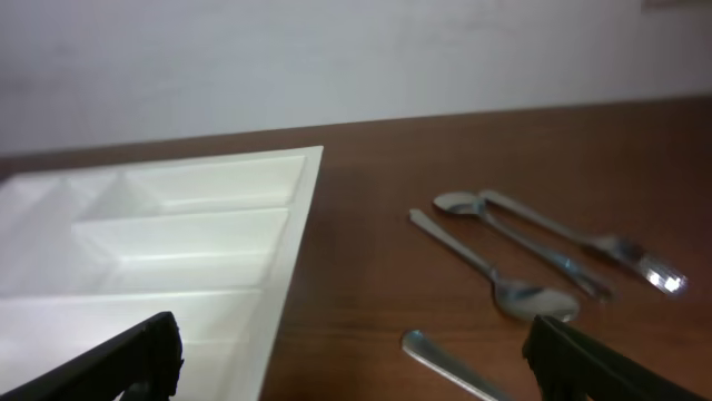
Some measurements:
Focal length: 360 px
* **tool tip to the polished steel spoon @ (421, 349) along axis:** 12.2 cm
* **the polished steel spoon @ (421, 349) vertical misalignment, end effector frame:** 13.7 cm down
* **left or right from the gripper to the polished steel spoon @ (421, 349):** right
